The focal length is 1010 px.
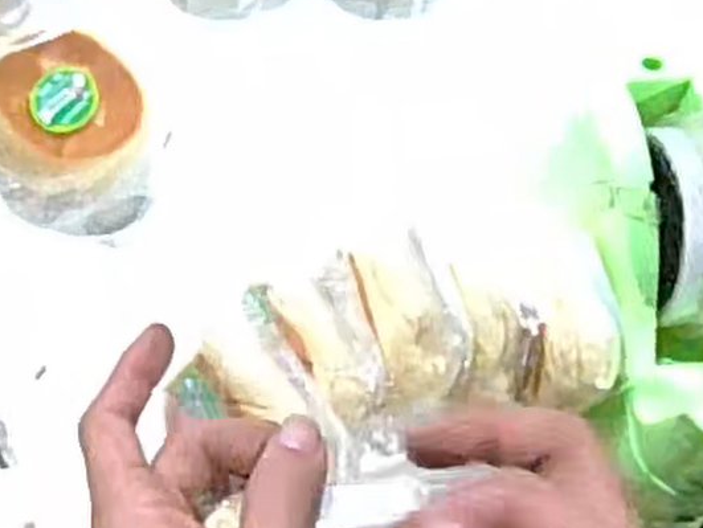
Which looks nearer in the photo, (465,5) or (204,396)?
(204,396)

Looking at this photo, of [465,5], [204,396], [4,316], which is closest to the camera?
[204,396]

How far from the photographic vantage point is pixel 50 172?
1.609ft

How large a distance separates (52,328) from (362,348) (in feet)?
0.56

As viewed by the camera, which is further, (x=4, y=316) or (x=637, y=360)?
(x=4, y=316)

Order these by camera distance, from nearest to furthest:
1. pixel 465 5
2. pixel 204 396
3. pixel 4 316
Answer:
1. pixel 204 396
2. pixel 4 316
3. pixel 465 5

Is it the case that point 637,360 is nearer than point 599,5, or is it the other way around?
point 637,360

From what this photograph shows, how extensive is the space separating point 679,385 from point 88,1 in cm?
36.8

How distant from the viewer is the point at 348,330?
1.401 ft

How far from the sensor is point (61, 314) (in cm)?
50.0

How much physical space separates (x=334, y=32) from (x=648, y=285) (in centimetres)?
25.4

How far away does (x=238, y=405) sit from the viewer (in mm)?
417

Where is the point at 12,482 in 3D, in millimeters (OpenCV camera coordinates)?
(-160, 104, 463)

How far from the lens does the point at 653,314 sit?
1.457 feet

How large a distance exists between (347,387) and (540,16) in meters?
0.29

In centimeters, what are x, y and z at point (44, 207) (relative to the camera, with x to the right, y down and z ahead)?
(-15.7, -2.9, 50.2)

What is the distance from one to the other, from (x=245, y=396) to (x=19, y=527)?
0.14m

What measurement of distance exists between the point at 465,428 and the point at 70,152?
281 millimetres

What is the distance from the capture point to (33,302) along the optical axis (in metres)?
0.50

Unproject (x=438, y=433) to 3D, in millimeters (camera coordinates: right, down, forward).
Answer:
(25, 49, 293)

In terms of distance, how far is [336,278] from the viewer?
0.43m

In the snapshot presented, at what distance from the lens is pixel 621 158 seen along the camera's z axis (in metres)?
0.45

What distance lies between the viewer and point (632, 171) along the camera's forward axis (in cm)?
44.5
